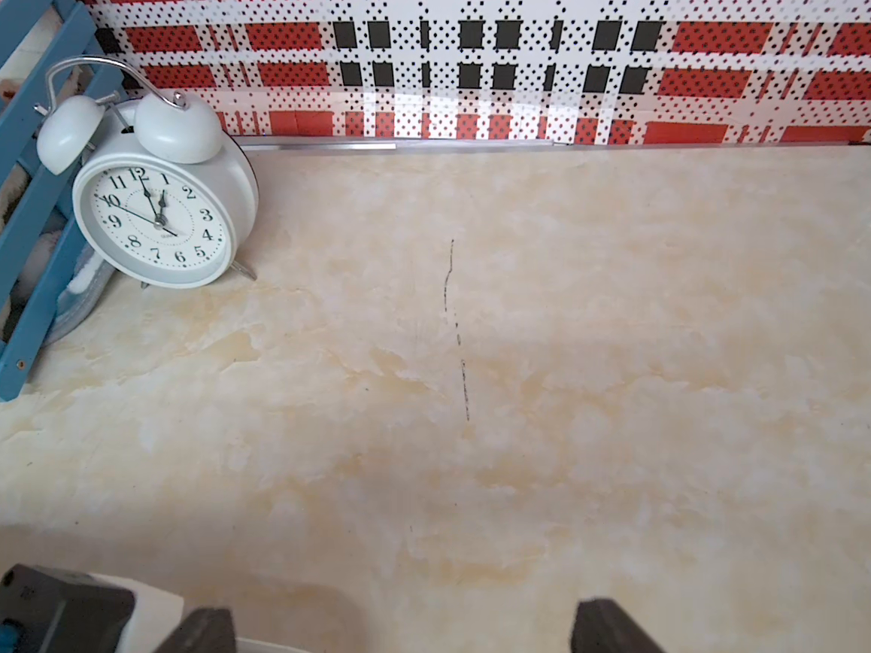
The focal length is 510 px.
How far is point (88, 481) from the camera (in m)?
0.33
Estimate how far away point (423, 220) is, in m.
0.42
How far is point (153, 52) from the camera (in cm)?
47.1
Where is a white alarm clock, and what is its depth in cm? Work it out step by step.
Pixel: (163, 191)
Endpoints: (142, 280), (151, 86)
Size in pixels = √((151 - 142)² + (280 - 86)²) = 194 px
True size ≈ 13.0 cm
Depth = focal length · true size / size in pixels = 510 · 13.0 / 194 = 34.2 cm
